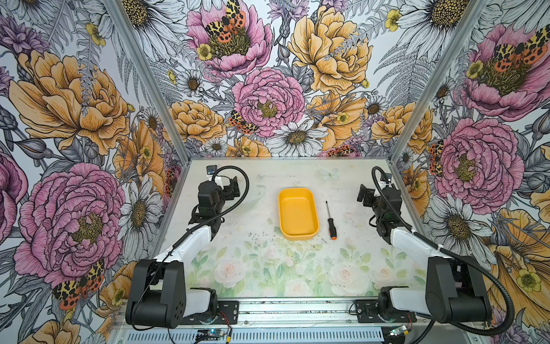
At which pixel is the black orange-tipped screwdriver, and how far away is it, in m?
(333, 233), 0.924 m
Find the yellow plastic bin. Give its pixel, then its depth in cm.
(299, 220), 97.8 cm
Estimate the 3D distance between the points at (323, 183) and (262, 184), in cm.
31.3
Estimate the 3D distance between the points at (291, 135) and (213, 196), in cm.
62.9
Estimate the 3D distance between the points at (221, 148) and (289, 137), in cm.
38.8
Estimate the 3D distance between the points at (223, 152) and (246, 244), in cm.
58.0
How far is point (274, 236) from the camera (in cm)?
93.9
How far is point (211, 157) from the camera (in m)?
1.28
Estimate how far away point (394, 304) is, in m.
0.64
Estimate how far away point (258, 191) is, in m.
1.10
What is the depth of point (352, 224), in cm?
98.1
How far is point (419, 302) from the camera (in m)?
0.53
